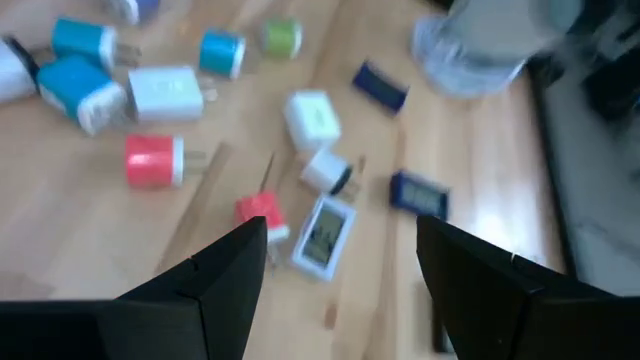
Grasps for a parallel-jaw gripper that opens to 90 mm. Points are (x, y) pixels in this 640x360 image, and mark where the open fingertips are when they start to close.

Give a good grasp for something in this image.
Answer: [[244, 45], [307, 49]]

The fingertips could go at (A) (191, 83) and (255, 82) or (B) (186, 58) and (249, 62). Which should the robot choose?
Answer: B

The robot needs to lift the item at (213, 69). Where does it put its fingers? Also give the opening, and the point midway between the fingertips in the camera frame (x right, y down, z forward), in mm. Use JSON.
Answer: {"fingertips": [[188, 56], [248, 70]], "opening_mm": 53, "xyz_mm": [-88, -103, 293]}

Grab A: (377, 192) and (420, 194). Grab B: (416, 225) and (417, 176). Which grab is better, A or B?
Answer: B

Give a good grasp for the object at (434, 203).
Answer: [[408, 164], [426, 234]]

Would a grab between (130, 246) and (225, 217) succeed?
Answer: No

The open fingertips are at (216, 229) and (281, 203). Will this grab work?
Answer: Yes

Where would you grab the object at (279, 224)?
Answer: [[256, 188], [262, 268]]

